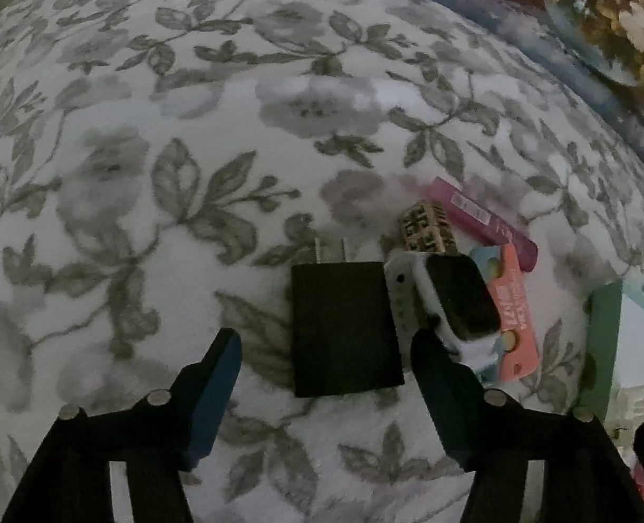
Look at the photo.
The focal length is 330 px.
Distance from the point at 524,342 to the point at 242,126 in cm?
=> 19.0 cm.
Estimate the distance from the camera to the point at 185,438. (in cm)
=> 6.2 cm.
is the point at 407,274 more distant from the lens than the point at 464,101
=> No.
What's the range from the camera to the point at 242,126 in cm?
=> 16.8 cm.
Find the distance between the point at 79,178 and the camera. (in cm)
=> 14.2 cm.
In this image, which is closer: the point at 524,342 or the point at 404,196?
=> The point at 524,342.
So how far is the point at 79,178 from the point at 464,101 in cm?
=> 26.2 cm.
